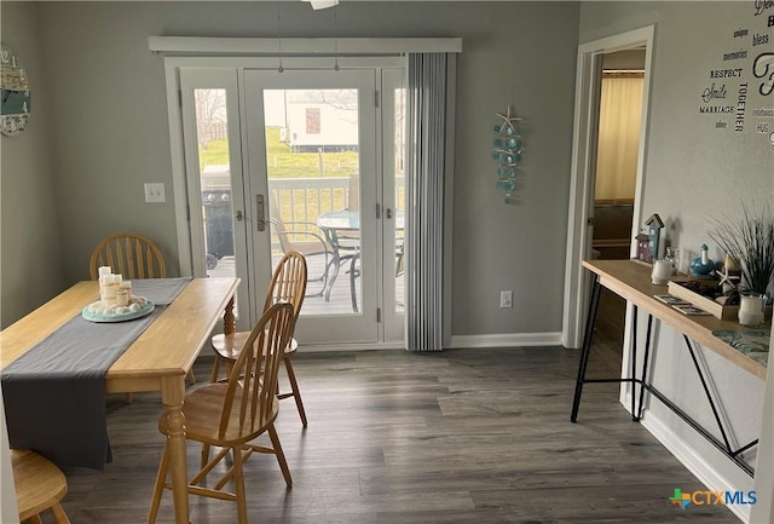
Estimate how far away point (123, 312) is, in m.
2.736
